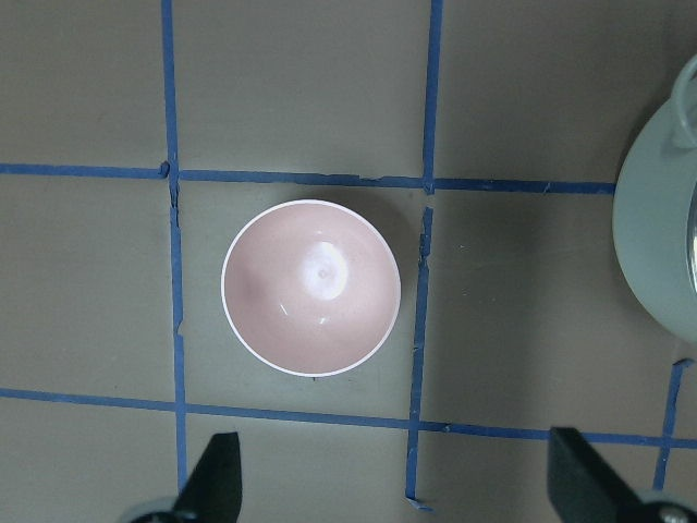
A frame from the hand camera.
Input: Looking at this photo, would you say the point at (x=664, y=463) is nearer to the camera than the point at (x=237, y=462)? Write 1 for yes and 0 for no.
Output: 0
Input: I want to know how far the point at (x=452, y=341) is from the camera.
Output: 483 mm
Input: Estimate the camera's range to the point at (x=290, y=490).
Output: 529 mm
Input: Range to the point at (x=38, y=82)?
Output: 473 mm
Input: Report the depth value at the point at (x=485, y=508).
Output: 513 mm
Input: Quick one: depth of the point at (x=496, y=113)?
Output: 442 mm
